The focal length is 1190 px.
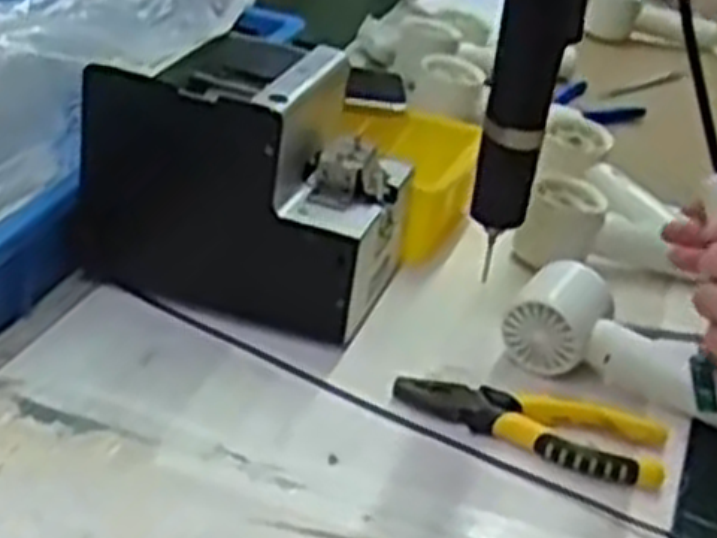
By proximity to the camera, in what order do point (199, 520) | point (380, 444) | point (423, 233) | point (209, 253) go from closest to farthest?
point (199, 520)
point (380, 444)
point (209, 253)
point (423, 233)

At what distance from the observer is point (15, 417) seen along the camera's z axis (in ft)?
2.049

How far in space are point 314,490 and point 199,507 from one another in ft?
0.198

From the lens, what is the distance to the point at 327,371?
70.8 cm

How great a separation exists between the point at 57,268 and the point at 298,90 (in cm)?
18.8

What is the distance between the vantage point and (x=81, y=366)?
67.0cm

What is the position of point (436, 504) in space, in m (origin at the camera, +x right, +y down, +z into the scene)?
(0.040, 0.121, 0.611)

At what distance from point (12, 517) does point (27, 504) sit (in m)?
0.012

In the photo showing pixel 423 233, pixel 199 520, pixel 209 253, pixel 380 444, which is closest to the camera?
pixel 199 520

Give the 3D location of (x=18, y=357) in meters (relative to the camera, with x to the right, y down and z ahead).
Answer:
(-0.191, 0.050, 0.667)

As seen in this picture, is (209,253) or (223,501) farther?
(209,253)

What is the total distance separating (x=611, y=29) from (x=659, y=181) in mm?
264

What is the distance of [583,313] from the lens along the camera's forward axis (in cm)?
69.8

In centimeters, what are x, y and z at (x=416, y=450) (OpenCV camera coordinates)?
(3.1, 9.9, 64.8)

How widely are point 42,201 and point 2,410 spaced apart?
153 millimetres

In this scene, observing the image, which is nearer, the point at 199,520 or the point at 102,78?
the point at 199,520

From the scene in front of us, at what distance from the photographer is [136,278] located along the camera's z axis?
0.743m

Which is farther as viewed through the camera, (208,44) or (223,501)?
(208,44)

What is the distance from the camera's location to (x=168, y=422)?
0.642 m

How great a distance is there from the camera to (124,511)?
0.575 m

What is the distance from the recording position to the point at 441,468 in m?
0.636

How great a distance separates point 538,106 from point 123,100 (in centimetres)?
23.8

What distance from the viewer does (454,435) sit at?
65.8 cm
